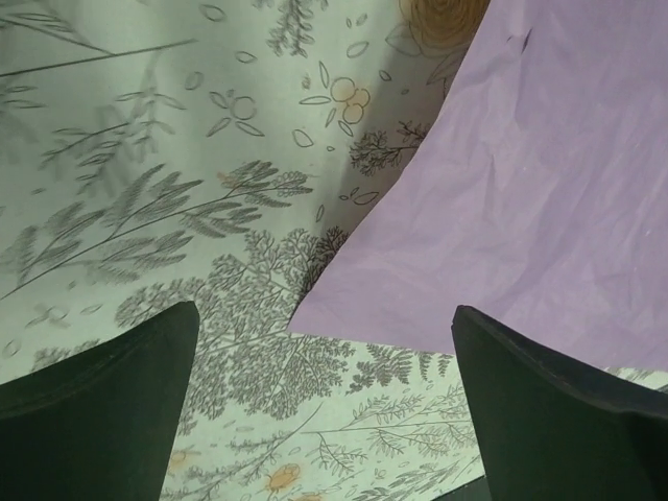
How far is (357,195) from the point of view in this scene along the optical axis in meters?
0.19

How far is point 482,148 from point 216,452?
0.634ft

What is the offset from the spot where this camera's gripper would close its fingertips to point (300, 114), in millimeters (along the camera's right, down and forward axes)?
(-10, -69, 11)

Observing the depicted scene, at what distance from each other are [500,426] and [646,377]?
0.38m

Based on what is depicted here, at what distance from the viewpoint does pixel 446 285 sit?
0.761ft

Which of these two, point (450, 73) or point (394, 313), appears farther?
point (394, 313)

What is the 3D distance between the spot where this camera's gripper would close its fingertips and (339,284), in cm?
5.5

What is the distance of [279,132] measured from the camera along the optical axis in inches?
6.31

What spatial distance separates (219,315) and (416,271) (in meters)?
0.10

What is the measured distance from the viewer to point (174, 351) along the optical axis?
127 mm

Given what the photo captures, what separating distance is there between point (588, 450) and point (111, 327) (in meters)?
0.16

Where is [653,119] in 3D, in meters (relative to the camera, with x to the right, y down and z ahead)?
(0.171, -0.070, 0.238)

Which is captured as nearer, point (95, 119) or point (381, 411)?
point (95, 119)

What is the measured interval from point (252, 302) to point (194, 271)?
29 millimetres

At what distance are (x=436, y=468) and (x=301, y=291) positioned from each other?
0.20 meters

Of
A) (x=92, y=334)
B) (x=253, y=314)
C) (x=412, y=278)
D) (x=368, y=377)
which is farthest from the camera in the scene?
(x=368, y=377)

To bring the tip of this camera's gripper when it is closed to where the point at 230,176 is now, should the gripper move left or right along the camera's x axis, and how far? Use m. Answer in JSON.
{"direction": "left", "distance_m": 0.035}

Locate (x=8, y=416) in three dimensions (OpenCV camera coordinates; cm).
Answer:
(-4.5, 2.3, 6.1)

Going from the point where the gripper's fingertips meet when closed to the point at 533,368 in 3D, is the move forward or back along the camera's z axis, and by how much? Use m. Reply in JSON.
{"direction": "back", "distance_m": 0.058}

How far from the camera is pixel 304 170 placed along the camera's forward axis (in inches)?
6.74

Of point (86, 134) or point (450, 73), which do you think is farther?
point (450, 73)

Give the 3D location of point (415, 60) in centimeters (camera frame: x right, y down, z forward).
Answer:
(3.1, -7.1, 16.9)

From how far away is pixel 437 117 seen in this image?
0.603ft

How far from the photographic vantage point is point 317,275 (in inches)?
7.72

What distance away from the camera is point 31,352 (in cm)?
16.1

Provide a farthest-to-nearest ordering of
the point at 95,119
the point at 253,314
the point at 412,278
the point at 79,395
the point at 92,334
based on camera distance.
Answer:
the point at 412,278
the point at 253,314
the point at 92,334
the point at 95,119
the point at 79,395

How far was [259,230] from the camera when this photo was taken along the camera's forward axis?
17.5 cm
